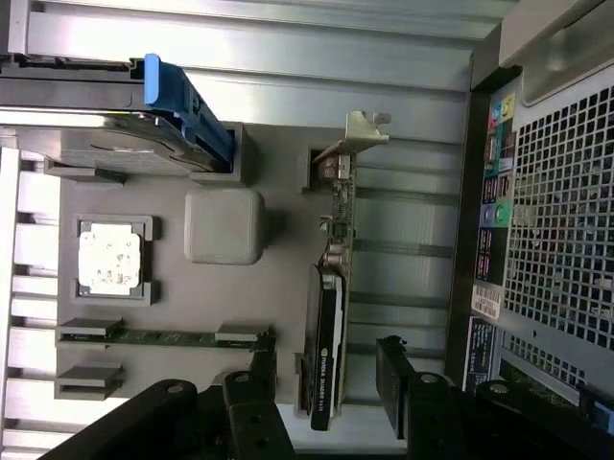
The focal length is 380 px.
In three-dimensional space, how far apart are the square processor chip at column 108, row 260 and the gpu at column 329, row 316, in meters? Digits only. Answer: 0.164
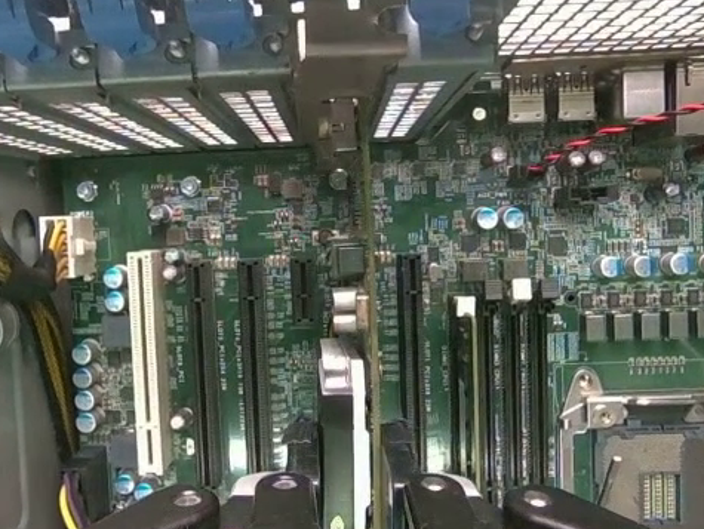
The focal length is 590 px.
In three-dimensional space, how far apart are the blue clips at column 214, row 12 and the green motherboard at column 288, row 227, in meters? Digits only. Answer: 0.128
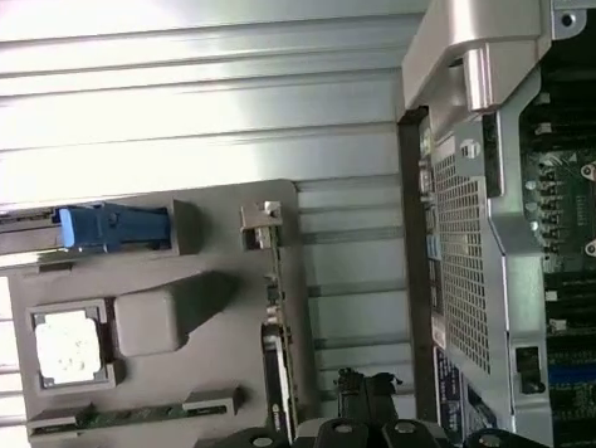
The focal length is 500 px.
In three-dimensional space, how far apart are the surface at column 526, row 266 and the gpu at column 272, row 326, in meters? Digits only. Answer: 0.158
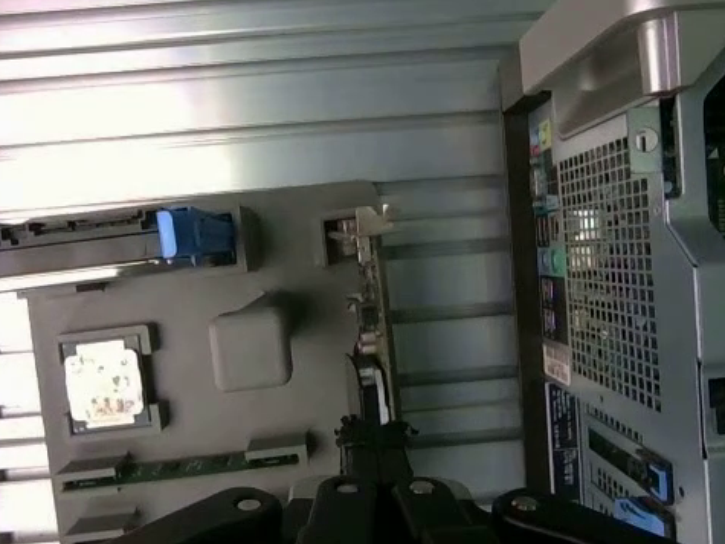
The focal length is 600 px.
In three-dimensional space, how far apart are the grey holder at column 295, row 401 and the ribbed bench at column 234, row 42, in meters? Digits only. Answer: 0.223
